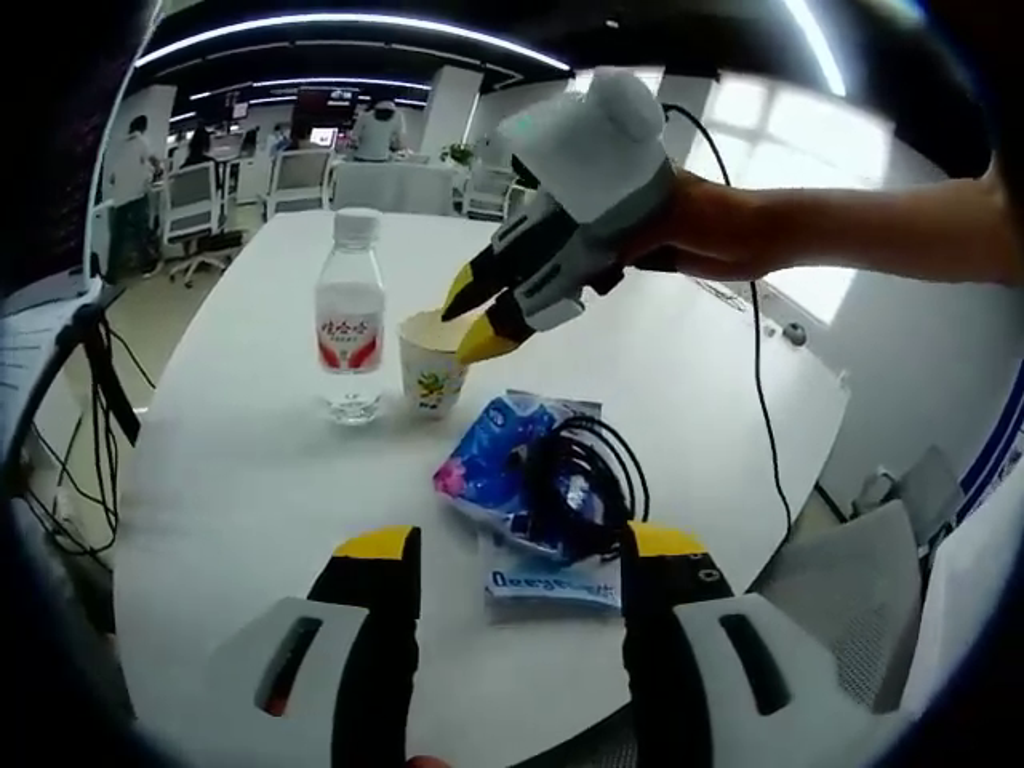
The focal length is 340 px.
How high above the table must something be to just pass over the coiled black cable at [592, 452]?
It reaches 4.9 cm.
